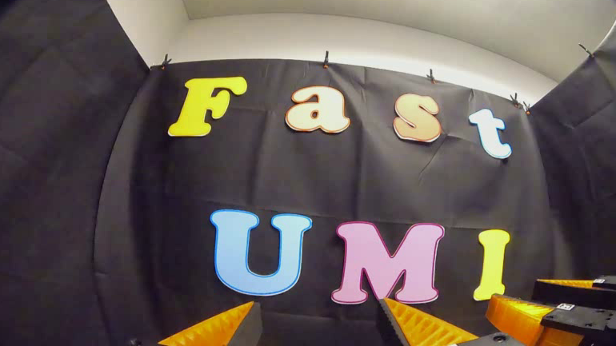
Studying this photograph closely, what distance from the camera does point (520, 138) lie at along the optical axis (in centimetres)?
84.5

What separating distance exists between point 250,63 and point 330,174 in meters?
0.72

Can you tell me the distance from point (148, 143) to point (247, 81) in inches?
20.32

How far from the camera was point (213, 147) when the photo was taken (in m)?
0.89

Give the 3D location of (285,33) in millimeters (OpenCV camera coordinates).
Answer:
(-155, -1051, 1446)

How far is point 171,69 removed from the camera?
1106 mm

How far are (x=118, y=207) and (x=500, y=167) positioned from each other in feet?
4.93

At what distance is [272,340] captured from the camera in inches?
25.09

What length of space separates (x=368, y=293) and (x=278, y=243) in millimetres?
328

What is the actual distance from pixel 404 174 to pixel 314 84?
0.54 meters

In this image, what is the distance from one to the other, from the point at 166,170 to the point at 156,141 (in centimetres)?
17.7

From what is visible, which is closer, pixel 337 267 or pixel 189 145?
pixel 337 267

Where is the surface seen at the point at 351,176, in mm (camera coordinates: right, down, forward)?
(141, 11, 817)

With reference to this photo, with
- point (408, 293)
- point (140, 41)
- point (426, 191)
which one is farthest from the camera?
point (140, 41)

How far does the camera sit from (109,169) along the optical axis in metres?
0.81

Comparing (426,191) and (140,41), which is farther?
(140,41)

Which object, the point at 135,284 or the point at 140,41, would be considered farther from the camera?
the point at 140,41

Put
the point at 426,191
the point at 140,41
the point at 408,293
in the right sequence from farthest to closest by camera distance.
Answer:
the point at 140,41 > the point at 426,191 > the point at 408,293

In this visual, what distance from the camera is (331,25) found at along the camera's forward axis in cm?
147.1

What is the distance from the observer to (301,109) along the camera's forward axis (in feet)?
3.06

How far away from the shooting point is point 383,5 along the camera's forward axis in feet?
4.58

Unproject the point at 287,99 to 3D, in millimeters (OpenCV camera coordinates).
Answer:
(-80, -327, 958)

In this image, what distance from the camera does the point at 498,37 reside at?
1.28 meters
